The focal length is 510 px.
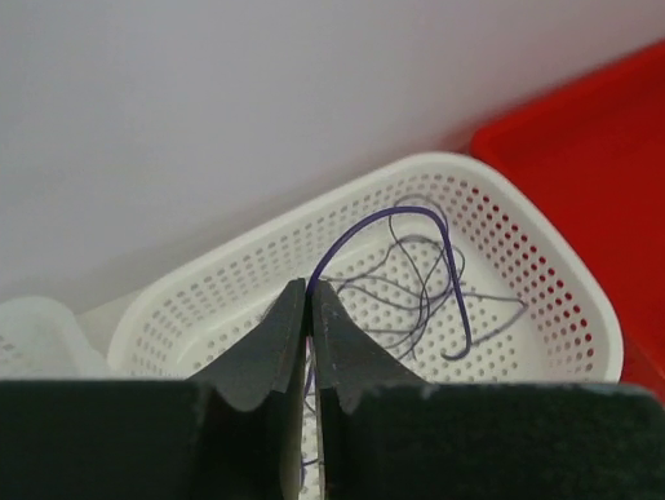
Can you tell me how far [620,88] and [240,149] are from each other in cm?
43.9

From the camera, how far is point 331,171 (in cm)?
43.9

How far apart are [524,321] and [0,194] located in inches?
16.49

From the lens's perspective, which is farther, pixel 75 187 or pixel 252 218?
pixel 252 218

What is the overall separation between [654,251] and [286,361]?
54.5 cm

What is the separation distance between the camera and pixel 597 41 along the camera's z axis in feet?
1.590

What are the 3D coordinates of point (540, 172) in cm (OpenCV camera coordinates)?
(22.3, -8.4, 54.9)

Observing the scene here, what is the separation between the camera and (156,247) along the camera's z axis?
40.1cm

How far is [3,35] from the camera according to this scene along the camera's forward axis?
0.674 ft

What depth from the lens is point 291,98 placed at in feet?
1.095

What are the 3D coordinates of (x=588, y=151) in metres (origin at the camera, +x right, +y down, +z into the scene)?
(0.284, -0.109, 0.566)

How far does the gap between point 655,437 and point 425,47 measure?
366mm

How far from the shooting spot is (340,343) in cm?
9.6

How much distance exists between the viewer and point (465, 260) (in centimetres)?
49.1

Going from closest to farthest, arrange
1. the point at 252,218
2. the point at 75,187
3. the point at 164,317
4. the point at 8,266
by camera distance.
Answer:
the point at 75,187, the point at 8,266, the point at 164,317, the point at 252,218

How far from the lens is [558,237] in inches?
16.50

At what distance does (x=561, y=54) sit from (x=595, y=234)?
182mm

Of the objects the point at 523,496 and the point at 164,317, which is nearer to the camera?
the point at 523,496

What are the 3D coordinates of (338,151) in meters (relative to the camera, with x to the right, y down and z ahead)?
(0.005, -0.082, 0.420)

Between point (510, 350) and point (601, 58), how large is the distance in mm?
316

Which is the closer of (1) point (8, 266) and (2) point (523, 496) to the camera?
(2) point (523, 496)

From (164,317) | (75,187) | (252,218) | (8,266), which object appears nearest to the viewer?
(75,187)

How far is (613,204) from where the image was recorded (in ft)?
1.769
